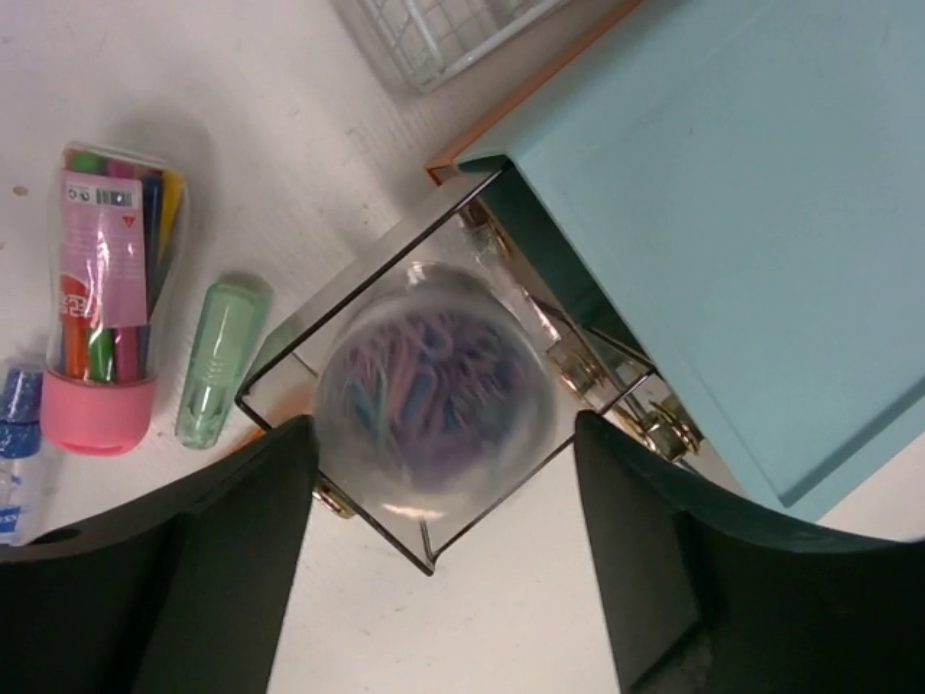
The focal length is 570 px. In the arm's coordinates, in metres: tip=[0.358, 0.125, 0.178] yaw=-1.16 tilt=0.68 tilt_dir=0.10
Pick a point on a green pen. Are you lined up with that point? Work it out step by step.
Green pen: pixel (233, 317)
Going straight down, the gripper lands at: (439, 414)
Gap right in the image ≈ -0.072 m
Gap up in the image ≈ 0.010 m
Image right, in the arm's axes = (cos(yaw), sin(yaw)) = (cos(-1.16), sin(-1.16)) = (0.399, -0.917)
Image up, in the arm's axes = (-sin(yaw), cos(yaw)) = (0.917, 0.399)
Move = gap right * image right + gap up * image up = -0.072 * (0.399, -0.917) + 0.010 * (0.917, 0.399) = (-0.020, 0.070) m
Target = tip + move = (0.358, 0.125) + (-0.020, 0.070) = (0.338, 0.195) m
Distance to move = sqrt((-0.020)^2 + 0.070^2) = 0.073 m
Lined up (within 0.02 m)? 0.073 >= 0.02, so no
